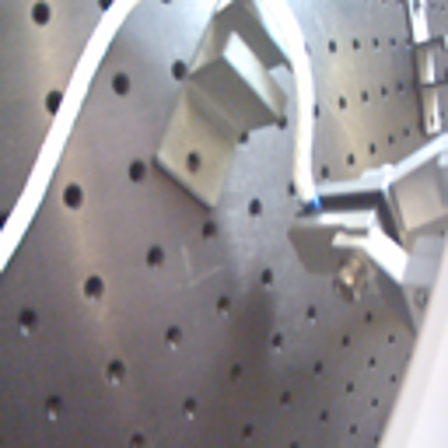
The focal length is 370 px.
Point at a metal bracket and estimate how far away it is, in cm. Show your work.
Location: (229, 92)
Edges: (186, 85), (270, 121)
Size in pixels = √((270 − 186)² + (121 − 85)²) = 91 px
Actual size ≈ 3.4 cm
Distance = focal length × actual size ÷ size in pixels = 370 × 3.4 ÷ 91 = 13.8 cm
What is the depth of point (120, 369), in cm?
13.0
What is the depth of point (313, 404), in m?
0.187
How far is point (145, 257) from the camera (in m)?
0.131
